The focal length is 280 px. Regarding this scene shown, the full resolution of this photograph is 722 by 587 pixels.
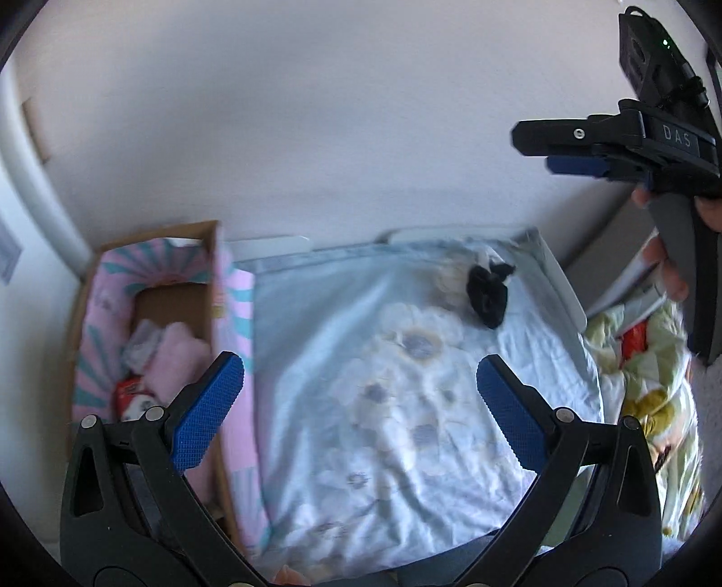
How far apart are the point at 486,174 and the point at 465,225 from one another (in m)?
0.094

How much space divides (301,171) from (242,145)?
7.0 centimetres

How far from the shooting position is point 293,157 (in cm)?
26.0

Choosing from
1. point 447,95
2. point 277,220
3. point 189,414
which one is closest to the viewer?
point 189,414

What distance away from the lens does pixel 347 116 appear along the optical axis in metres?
0.232

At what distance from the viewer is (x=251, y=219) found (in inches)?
12.27

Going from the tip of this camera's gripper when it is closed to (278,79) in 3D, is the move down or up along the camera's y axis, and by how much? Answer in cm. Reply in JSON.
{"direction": "up", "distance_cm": 21.4}

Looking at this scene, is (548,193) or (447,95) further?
(548,193)

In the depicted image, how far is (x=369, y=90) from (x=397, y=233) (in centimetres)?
20.3

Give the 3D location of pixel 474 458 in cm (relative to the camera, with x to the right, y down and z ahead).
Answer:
(11.5, 17.3, 22.5)

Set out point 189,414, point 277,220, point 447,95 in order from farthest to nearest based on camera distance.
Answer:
point 277,220 > point 447,95 > point 189,414

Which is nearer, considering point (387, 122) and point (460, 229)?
point (387, 122)

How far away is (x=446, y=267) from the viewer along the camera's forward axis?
15.67 inches

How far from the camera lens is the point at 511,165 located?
1.034 ft

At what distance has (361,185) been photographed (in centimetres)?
30.5

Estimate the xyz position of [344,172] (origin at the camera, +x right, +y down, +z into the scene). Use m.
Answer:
(-0.017, -0.123, 0.286)

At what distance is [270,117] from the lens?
21.9 centimetres

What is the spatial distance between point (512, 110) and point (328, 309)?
33.2cm

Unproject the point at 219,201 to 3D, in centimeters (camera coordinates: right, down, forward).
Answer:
(-16.0, -9.6, 27.9)

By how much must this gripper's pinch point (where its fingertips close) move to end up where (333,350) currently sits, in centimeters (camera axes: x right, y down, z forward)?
(-2.9, 3.6, 17.1)

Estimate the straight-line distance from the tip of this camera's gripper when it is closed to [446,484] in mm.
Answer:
193

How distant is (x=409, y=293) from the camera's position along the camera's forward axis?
367mm

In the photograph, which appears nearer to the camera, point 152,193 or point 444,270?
point 152,193

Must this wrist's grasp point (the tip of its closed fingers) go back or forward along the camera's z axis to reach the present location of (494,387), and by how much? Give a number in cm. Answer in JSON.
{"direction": "back", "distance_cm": 4.5}

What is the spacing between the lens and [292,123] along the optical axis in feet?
0.753

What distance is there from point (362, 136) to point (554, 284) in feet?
1.268

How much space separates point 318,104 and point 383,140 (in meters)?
0.078
